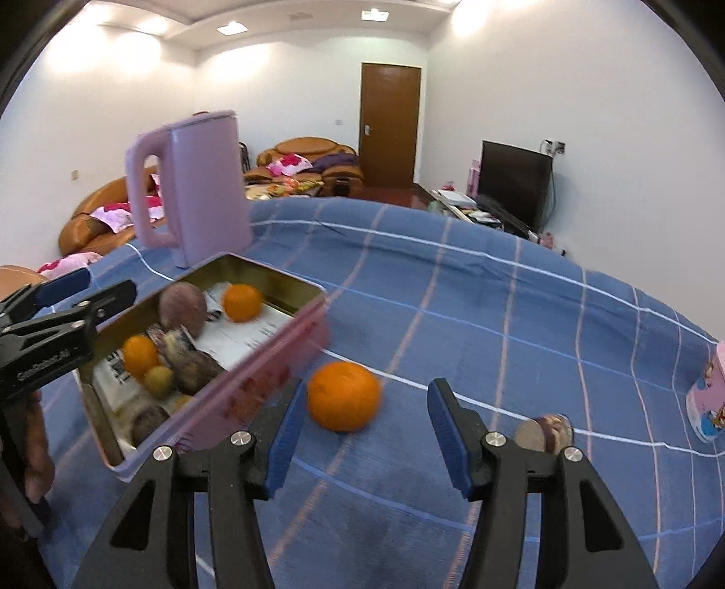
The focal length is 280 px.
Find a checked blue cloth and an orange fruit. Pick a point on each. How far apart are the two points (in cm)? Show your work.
Checked blue cloth: at (527, 334), depth ≈ 24.5 cm
Orange fruit: at (343, 391), depth ≈ 15.5 cm
Difference across the image ≈ 17.6 cm
Depth difference = 24.5 − 15.5 = 9.0 cm
Distance = √(difference across the image² + depth difference²) = √(17.6² + 9.0²) = 19.8 cm
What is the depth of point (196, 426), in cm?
12.5
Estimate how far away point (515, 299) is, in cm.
26.6
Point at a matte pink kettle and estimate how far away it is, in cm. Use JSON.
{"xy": [197, 150], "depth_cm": 25.6}
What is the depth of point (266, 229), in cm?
40.5
